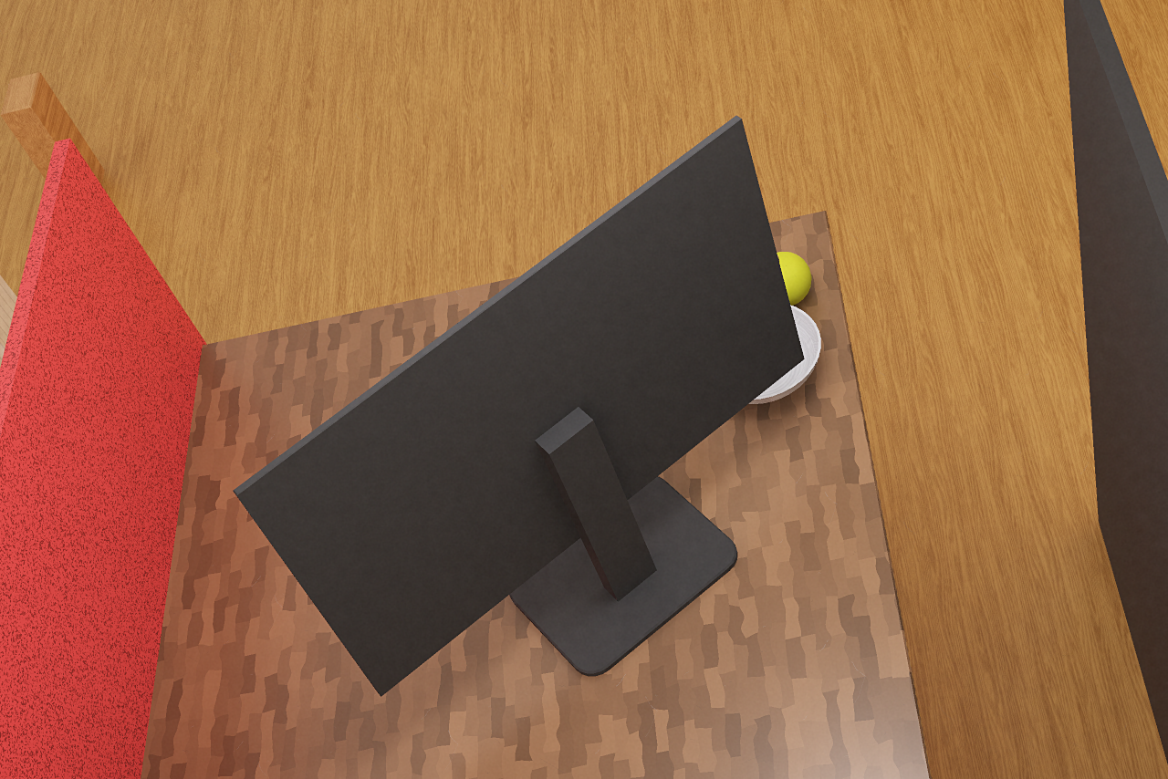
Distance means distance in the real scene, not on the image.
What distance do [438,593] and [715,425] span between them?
0.354m

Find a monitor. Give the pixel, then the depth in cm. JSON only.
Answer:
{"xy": [547, 437], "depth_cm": 166.8}

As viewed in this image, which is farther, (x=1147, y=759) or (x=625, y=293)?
(x=1147, y=759)

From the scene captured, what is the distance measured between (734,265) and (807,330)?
12.28 inches

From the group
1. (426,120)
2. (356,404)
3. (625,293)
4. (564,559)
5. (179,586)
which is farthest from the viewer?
(426,120)

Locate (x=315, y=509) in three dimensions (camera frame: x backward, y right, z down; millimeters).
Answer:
(-1541, -241, 108)

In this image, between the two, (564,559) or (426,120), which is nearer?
(564,559)

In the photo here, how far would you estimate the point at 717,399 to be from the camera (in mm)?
1815

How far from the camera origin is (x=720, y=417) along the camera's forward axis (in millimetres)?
1834

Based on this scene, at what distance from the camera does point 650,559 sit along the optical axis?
1.848m

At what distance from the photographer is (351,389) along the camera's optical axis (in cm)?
217.4

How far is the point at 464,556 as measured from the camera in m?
1.702

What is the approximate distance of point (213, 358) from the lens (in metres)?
2.278

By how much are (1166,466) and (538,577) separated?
0.695 meters

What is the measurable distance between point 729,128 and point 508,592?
20.86 inches

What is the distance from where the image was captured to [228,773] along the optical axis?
1860 millimetres

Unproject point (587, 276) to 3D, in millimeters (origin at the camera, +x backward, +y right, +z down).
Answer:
(-1593, 3, -104)

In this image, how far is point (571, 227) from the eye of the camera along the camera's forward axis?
3.444 metres
